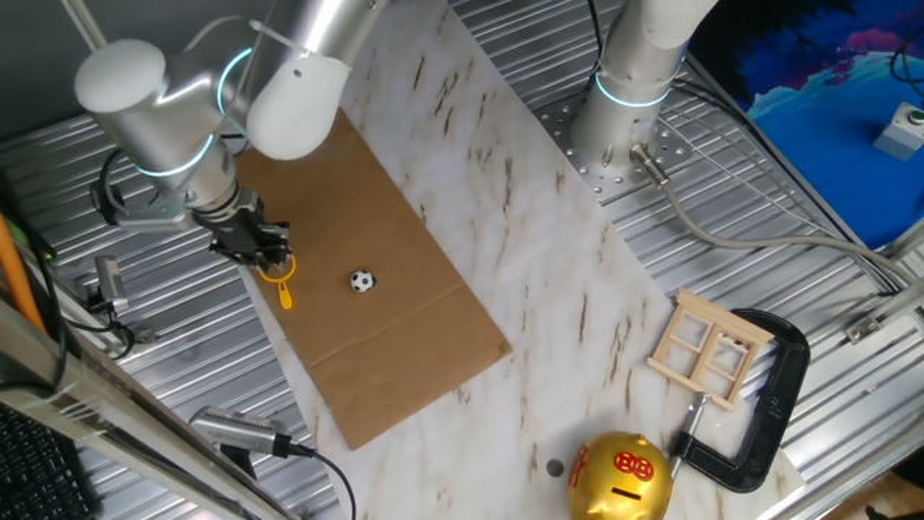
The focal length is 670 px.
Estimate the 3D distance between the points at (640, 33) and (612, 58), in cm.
7.8
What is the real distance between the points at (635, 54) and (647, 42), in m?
0.03
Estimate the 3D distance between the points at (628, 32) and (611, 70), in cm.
8.1
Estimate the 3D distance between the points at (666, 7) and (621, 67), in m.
0.14
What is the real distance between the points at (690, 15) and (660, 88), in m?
0.15
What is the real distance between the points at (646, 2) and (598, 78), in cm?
20.7
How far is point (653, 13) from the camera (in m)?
0.90
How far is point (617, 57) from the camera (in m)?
1.02
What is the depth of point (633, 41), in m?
0.97
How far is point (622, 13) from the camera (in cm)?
97.5
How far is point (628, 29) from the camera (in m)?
0.97
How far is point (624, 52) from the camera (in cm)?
100.1
